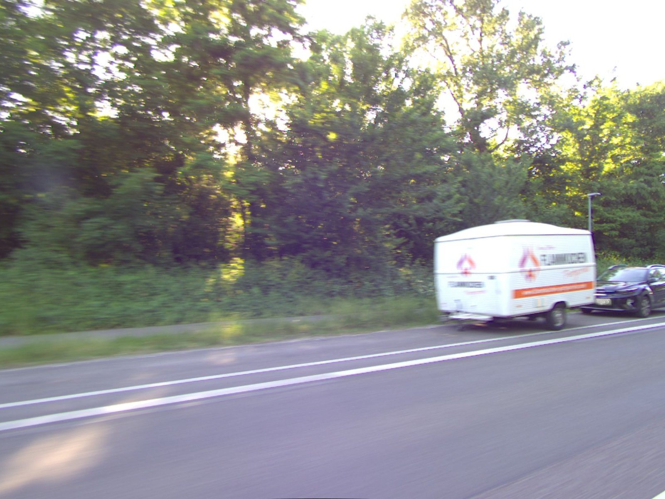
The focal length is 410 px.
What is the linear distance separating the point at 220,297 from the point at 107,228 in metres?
3.89

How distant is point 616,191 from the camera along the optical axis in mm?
32993

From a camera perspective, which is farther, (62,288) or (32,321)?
(62,288)

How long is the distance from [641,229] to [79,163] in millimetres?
38543

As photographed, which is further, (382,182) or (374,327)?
(382,182)

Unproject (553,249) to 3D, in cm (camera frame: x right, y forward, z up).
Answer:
(518, 975, 0)

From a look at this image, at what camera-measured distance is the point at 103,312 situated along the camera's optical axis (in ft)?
31.9

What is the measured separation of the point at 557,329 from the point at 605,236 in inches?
1145

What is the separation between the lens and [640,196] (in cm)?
3292

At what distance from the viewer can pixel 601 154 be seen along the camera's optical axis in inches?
1282

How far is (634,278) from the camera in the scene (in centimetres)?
1263

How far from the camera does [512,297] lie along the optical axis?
8.89m

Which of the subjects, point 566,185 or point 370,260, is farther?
point 566,185

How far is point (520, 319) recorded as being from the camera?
1109 centimetres

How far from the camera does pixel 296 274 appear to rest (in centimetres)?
1429

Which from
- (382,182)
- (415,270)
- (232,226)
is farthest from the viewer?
(232,226)

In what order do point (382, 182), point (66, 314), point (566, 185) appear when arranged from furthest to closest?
1. point (566, 185)
2. point (382, 182)
3. point (66, 314)

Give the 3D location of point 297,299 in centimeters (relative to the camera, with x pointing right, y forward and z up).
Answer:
(-115, 1323, -157)

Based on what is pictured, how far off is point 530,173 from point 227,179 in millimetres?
26036

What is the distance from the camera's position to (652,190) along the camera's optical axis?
3259cm

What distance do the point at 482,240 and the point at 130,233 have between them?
10302mm

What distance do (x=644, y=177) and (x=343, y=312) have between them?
35134mm

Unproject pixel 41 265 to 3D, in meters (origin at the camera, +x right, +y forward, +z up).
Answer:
(-8.05, 11.08, -0.43)
